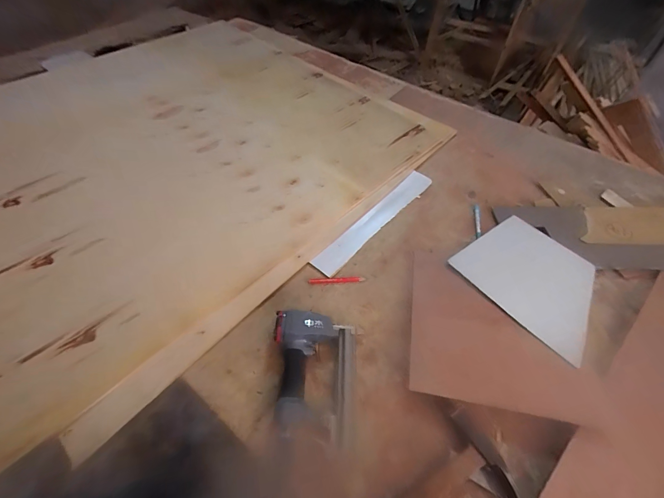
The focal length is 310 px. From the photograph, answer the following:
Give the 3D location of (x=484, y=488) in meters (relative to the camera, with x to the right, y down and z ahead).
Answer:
(0.216, 0.337, 0.439)

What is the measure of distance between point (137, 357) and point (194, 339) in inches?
4.07

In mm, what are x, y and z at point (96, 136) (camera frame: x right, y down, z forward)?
(-938, -449, 1237)

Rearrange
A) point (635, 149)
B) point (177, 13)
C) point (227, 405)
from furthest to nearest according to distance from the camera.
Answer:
point (177, 13) > point (635, 149) > point (227, 405)

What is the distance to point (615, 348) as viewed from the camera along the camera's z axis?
60.5 centimetres

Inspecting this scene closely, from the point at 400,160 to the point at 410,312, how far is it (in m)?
0.46

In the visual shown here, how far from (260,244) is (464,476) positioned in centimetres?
56.4

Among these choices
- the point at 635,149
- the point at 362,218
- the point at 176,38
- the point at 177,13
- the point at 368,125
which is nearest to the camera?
the point at 362,218

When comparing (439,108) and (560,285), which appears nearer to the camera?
(560,285)

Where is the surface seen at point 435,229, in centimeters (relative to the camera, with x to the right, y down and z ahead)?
(25.6, -4.8, 77.1)

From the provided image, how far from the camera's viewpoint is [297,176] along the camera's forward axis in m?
0.86

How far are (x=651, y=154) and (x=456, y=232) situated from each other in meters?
0.97

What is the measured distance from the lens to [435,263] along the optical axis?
2.323 ft

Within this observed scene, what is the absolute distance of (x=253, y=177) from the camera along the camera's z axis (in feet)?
2.78

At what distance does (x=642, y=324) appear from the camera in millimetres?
629

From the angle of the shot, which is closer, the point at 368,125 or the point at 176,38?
the point at 368,125

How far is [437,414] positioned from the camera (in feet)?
1.72

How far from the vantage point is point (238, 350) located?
59.0 cm

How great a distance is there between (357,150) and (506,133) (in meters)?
0.51

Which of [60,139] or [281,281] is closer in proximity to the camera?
[281,281]

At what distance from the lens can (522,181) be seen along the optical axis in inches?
33.46

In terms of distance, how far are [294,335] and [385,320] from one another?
0.621ft

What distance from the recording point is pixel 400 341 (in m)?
0.60
